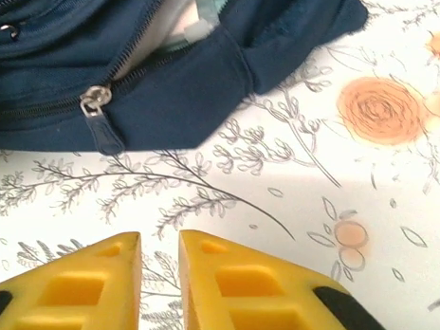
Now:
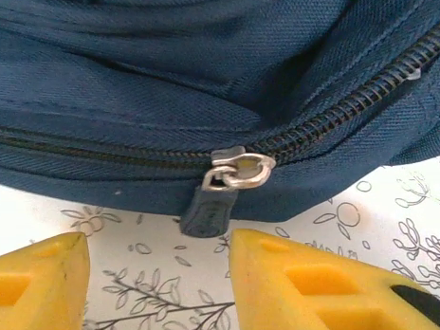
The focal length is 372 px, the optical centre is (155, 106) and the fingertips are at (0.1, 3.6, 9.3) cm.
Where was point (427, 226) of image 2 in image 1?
[247, 122]
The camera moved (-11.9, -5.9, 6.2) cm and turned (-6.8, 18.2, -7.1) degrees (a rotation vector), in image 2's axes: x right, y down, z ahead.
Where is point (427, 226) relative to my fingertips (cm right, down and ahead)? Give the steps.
Same point in image 1: (247, 122)
Lens distortion: small
Corrected for the turn = (247, 122) rotated by (6.8, -18.2, 7.1) degrees = (127, 81)
Parallax in x = 127 - 427 = -300 px
Pixels from centre = 127 - 155 = -28 px
Depth = (focal length * move right - pixels from centre * move ahead) / parallax = (372 * (-11.9) - (-28) * 6.2) / (-300) = (-4426.8 - (-173.6)) / (-300) = -4253.2 / (-300) = 14.2 cm
Right of the camera = (x - centre x) * depth / focal length = (427 - 155) * 14.2 / 372 = 10.4 cm
Down from the camera = (y - centre y) * depth / focal length = (226 - 106) * 14.2 / 372 = 4.6 cm
Offset = (right, down, depth) - fingertips = (10.4, 4.6, 14.2) - (0.1, 3.6, 9.3) = (10.3, 1.0, 4.9) cm
Between the fingers? no
